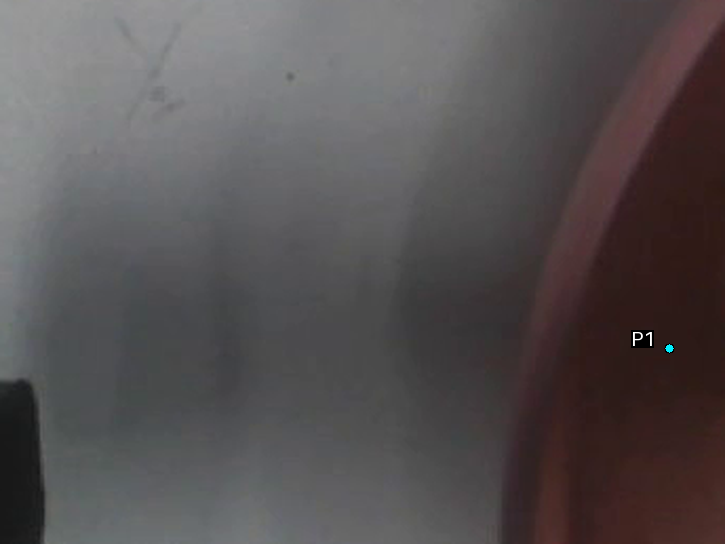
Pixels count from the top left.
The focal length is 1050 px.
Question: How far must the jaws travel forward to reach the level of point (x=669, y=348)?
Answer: 12 mm

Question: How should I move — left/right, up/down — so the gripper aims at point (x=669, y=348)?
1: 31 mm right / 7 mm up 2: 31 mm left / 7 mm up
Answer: 1

